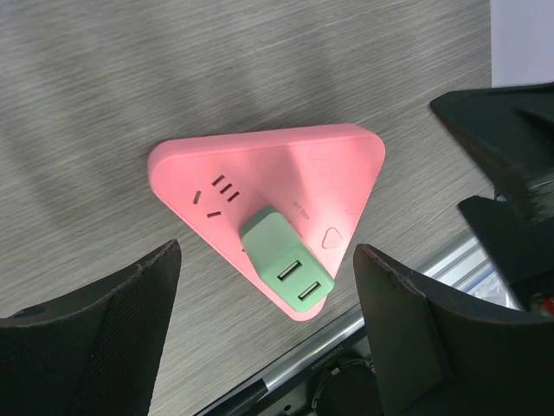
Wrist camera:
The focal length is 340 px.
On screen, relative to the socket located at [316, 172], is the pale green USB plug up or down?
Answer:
down
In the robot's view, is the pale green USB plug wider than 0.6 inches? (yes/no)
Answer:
yes
